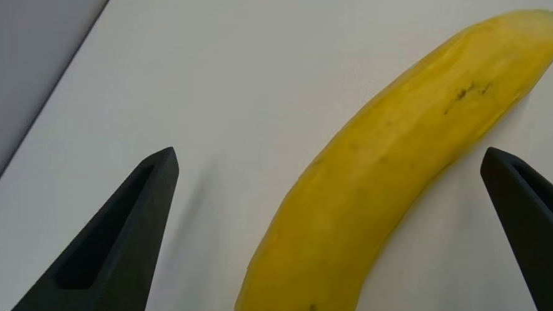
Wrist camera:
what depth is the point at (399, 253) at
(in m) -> 0.165 m
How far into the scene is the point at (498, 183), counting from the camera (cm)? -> 10.9 cm
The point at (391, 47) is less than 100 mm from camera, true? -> no
